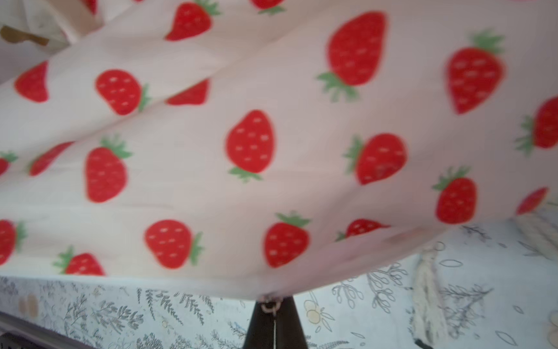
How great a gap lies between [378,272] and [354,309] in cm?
3.3

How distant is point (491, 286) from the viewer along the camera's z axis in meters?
0.13

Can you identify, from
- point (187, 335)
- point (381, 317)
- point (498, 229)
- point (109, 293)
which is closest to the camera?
point (498, 229)

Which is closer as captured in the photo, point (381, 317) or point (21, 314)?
point (381, 317)

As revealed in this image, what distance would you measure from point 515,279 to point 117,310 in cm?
38.3

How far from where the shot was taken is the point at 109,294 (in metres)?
0.27

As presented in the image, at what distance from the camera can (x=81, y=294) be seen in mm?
297

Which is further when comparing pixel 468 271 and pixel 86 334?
pixel 86 334

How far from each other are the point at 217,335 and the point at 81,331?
0.807ft

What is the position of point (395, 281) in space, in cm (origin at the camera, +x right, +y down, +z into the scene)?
(8.0, 6.8, 15.1)

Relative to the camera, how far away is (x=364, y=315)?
0.522ft

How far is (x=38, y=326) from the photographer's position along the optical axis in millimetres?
347

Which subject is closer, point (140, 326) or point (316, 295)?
point (316, 295)

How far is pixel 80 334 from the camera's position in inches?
11.85

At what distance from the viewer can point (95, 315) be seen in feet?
0.94

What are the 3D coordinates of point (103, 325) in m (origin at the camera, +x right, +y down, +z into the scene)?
(-0.232, 0.186, 0.280)

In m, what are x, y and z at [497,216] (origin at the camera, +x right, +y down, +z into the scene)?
(0.112, 0.020, 0.114)

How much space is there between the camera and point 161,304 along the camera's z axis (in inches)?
9.37

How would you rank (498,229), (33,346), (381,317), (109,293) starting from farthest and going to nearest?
(33,346) → (109,293) → (381,317) → (498,229)

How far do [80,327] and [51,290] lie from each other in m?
0.08

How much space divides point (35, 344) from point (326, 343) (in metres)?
0.48

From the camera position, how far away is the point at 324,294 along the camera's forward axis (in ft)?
0.56

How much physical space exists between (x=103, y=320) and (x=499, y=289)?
16.12 inches
